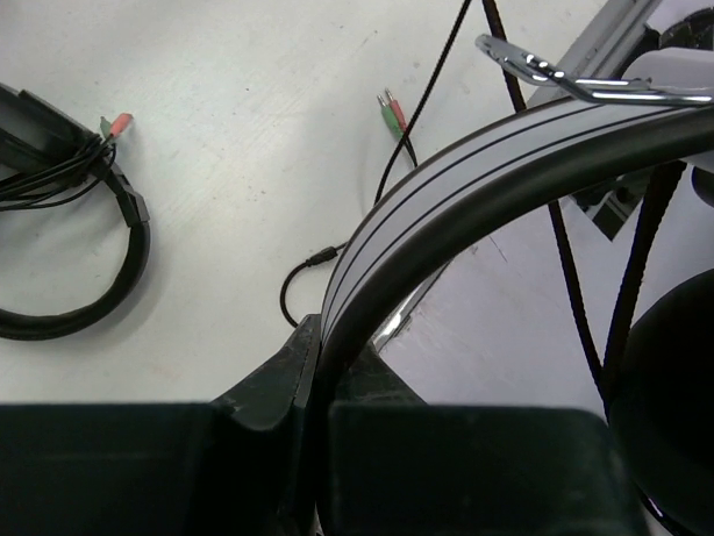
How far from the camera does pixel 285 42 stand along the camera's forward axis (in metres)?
0.41

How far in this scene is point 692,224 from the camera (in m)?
0.51

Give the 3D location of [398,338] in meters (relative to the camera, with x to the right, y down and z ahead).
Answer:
(0.038, 0.066, 0.425)

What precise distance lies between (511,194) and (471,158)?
20 mm

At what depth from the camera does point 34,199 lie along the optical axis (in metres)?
0.34

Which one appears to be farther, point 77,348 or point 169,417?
point 77,348

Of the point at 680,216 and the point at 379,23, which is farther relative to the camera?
the point at 680,216

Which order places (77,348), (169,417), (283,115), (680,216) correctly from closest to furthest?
1. (169,417)
2. (77,348)
3. (283,115)
4. (680,216)

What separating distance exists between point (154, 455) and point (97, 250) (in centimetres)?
39.0

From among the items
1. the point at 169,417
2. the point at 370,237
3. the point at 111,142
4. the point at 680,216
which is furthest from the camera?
the point at 680,216

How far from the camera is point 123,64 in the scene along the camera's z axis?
37.6 cm

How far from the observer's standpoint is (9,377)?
0.35m

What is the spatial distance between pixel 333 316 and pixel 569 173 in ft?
0.18

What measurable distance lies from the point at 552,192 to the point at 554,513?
0.06m

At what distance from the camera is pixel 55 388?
358 mm

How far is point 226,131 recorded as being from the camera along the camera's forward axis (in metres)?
0.39

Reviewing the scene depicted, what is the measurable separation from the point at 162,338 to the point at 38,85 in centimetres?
22.5

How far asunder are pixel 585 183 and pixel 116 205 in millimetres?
380

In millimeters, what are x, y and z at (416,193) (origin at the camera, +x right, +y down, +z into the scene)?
(13, -16, 99)

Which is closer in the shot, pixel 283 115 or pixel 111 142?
pixel 111 142

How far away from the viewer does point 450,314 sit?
43.7 cm

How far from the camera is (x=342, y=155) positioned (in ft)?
1.37

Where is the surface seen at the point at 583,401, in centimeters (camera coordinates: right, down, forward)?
(23.4, 13.9, 46.9)
